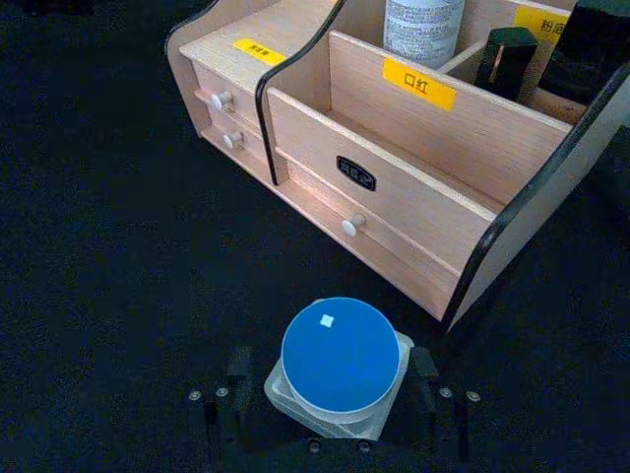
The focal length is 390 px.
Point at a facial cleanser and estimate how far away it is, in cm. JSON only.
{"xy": [424, 24], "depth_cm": 21.5}
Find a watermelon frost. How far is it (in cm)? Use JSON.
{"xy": [340, 356], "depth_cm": 16.5}
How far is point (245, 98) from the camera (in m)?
0.27
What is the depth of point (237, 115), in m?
0.30
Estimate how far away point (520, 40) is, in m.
0.20
